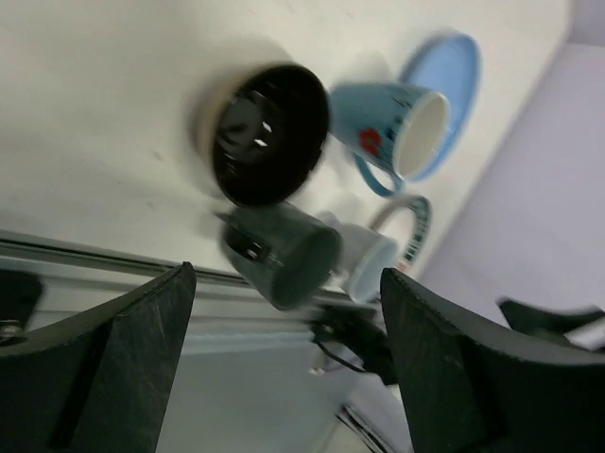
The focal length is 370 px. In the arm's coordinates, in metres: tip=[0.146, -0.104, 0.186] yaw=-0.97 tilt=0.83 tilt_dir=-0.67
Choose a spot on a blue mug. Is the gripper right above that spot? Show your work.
Blue mug: at (391, 123)
Spot straight below the gripper: (103, 141)
Offset right in the image ≈ 0.193 m
Offset up in the image ≈ -0.014 m, after correcting for the viewing angle (in raw pixels, the point is above the landing spot)
Image right, in the arm's axes = (cos(yaw), sin(yaw)) = (cos(-0.97), sin(-0.97)) = (0.565, -0.825)
Image up, in the arm's axes = (-sin(yaw), cos(yaw)) = (0.825, 0.565)
Move = offset right × image right + offset up × image up = 0.193 × (0.565, -0.825) + (-0.014) × (0.825, 0.565) = (0.097, -0.167) m
New position = tip + move = (0.146, -0.104) + (0.097, -0.167) = (0.243, -0.271) m
Length of the move = √(0.097² + (-0.167)²) = 0.193 m
Lined up (within 0.02 m)? 0.193 ≥ 0.02, so no
